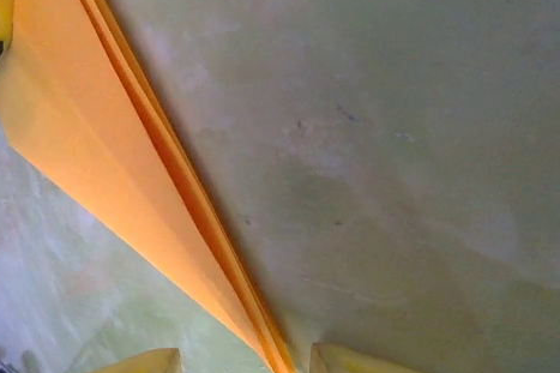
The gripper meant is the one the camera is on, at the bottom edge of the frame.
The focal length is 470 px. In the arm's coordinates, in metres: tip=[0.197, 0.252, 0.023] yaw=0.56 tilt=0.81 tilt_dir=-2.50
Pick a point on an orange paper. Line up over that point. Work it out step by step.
Orange paper: at (80, 112)
Where the gripper would land: (278, 341)
Error right in the picture ≈ -0.069 m
Error up in the picture ≈ 0.035 m
Picture right, in the arm's axes = (cos(yaw), sin(yaw)) = (cos(0.56), sin(0.56)) = (0.847, 0.531)
Picture up, in the arm's axes = (-sin(yaw), cos(yaw)) = (-0.531, 0.847)
Move = error right * picture right + error up * picture up = -0.069 * (0.847, 0.531) + 0.035 * (-0.531, 0.847) = (-0.077, -0.007) m
Target = tip + move = (0.197, 0.252) + (-0.077, -0.007) = (0.120, 0.245) m
Length of the move = sqrt((-0.077)^2 + (-0.007)^2) = 0.077 m
Lined up to begin with (within 0.02 m)? 0.077 >= 0.02, so no
